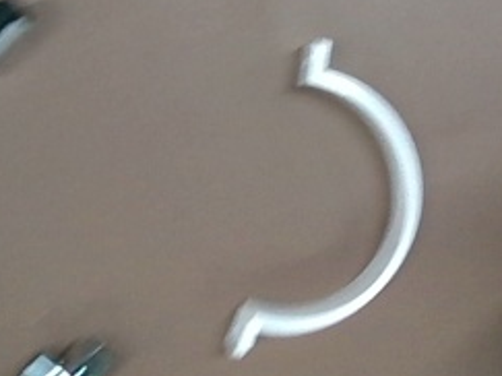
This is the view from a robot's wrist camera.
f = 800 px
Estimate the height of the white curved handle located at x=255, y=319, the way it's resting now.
0.018 meters.
